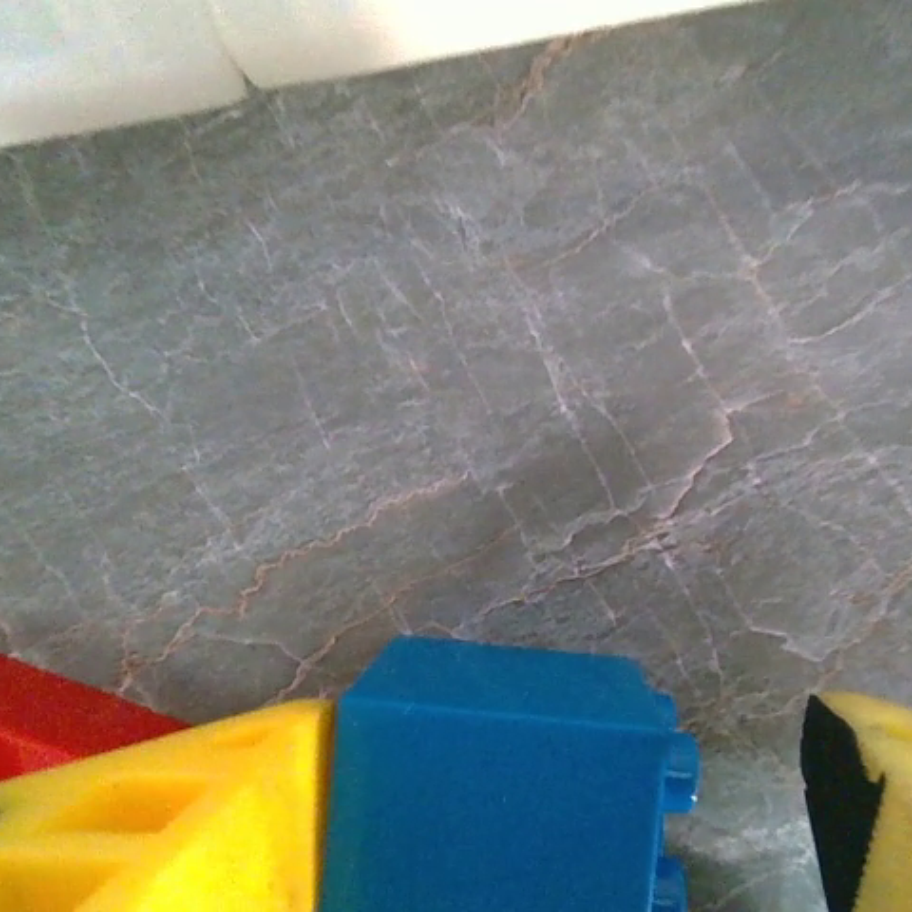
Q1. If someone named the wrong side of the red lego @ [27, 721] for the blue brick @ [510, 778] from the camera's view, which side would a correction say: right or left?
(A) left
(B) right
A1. B

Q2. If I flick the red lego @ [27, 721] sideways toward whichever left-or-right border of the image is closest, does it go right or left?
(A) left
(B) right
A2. A

